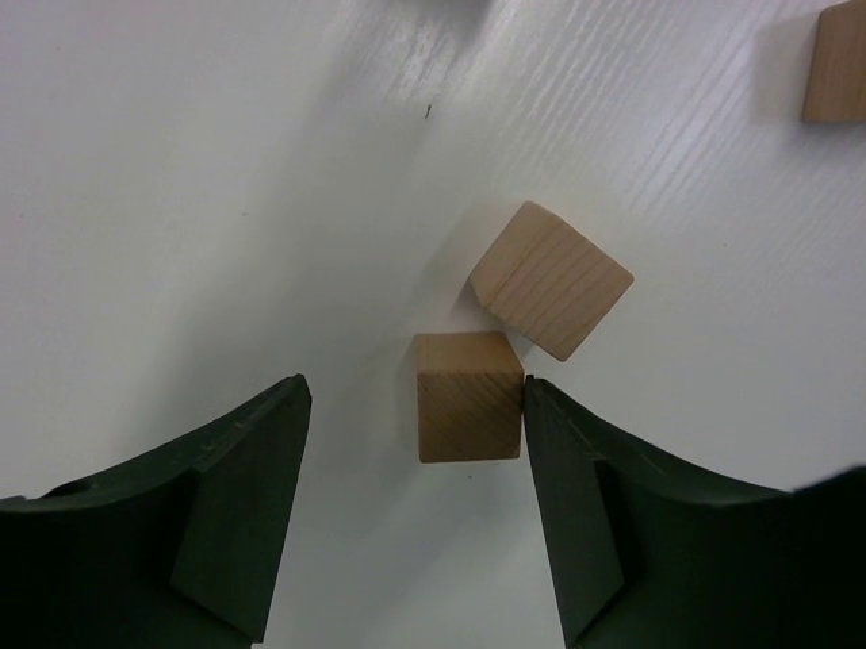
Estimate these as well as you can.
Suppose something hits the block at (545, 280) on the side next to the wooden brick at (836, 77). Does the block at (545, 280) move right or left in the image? left
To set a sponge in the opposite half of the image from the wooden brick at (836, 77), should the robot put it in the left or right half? left
